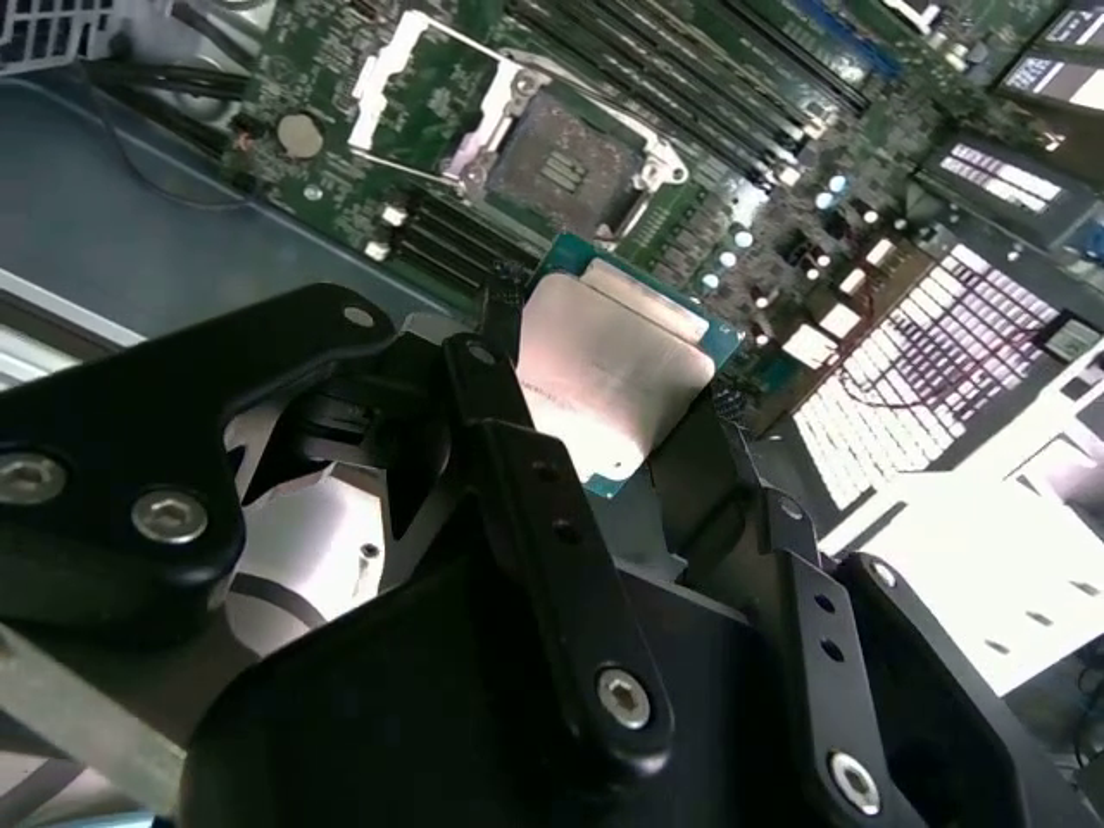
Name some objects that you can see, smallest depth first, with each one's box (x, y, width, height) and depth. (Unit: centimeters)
1. black RAM slot: [507, 0, 254, 176]; 29.6 cm
2. black RAM slot: [595, 0, 205, 152]; 29.6 cm
3. black RAM slot: [719, 0, 149, 114]; 29.9 cm
4. black RAM slot: [643, 0, 164, 131]; 30.1 cm
5. black RAM slot: [557, 5, 212, 159]; 31.0 cm
6. green motherboard: [224, 0, 837, 329]; 31.9 cm
7. black RAM slot: [411, 193, 127, 76]; 33.6 cm
8. black RAM slot: [411, 216, 125, 55]; 34.8 cm
9. black RAM slot: [398, 224, 99, 52]; 35.0 cm
10. black RAM slot: [393, 236, 93, 59]; 35.1 cm

